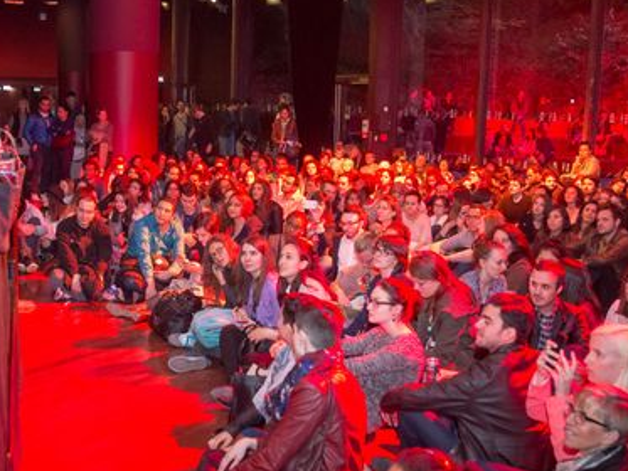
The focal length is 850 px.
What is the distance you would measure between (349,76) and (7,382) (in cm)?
1461

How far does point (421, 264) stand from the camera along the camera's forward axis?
5.06 meters

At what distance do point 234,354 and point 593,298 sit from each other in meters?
2.28

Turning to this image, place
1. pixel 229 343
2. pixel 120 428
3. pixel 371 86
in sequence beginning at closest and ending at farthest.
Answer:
1. pixel 120 428
2. pixel 229 343
3. pixel 371 86

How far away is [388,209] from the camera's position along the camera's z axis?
7.56 meters

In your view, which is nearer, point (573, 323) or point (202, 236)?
point (573, 323)

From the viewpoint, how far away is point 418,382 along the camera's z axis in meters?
4.51

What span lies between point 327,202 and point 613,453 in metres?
6.51

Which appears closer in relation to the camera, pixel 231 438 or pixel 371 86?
pixel 231 438

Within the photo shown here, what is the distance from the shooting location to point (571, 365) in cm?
379

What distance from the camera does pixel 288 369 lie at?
3.63 meters

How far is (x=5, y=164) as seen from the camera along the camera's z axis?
2934mm

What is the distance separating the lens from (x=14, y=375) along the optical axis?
4716 mm

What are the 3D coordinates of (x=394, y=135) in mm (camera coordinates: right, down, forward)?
(1482, -1863, 16097)

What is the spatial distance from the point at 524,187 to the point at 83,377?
20.1 feet

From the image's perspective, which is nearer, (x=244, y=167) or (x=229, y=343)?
(x=229, y=343)

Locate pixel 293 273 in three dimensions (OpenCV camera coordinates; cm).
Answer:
(-14, 25, 561)

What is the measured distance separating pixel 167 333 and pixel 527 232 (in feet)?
13.0

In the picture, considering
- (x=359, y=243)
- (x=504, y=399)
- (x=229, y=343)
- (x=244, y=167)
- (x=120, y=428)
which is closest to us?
(x=504, y=399)

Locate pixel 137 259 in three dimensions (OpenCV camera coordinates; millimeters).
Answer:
(-1610, 223, 7660)

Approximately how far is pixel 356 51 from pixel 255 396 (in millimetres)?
13839

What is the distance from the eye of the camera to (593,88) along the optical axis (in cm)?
1282

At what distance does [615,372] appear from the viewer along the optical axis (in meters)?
3.36
